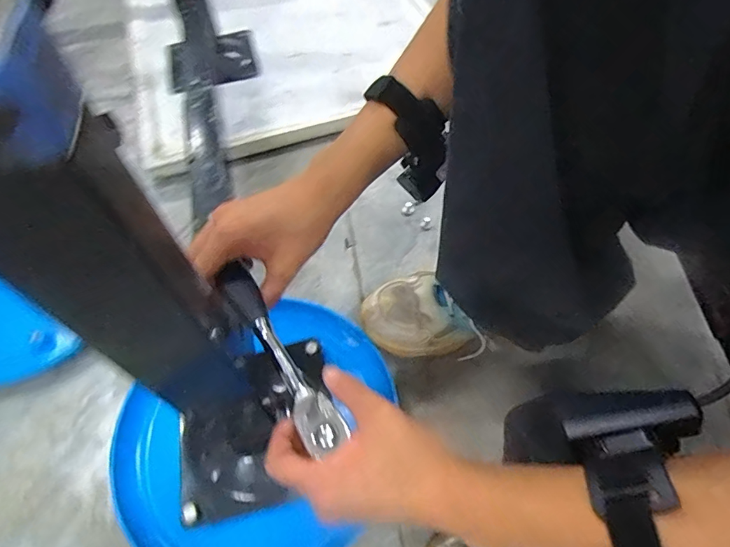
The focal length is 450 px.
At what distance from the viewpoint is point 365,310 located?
50.5cm

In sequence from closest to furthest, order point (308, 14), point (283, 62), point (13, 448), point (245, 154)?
point (13, 448) → point (245, 154) → point (283, 62) → point (308, 14)

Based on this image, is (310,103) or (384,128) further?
(310,103)

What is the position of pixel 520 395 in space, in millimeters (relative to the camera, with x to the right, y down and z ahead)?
(172, 135, 494)

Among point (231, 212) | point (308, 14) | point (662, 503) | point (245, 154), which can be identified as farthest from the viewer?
point (308, 14)

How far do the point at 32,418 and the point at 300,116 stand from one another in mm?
557

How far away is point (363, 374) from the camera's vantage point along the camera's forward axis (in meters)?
0.507

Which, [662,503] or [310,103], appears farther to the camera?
[310,103]

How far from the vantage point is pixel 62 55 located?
909mm

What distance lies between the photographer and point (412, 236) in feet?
2.032

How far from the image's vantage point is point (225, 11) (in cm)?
89.7

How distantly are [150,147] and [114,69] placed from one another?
0.303 meters

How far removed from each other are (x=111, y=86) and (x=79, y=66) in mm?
168

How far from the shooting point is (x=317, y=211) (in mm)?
346

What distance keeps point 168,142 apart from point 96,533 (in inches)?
21.59

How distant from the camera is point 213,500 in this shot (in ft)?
1.413

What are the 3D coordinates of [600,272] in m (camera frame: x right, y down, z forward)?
(0.203, -0.001, 0.385)

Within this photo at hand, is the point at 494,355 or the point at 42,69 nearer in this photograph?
the point at 494,355

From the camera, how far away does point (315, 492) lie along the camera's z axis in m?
0.272

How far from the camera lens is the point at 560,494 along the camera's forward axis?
22.7 cm

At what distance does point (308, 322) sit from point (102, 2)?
0.927 meters

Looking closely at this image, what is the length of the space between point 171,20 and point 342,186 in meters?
0.833

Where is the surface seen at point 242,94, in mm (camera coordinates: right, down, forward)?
(-215, -313, 781)
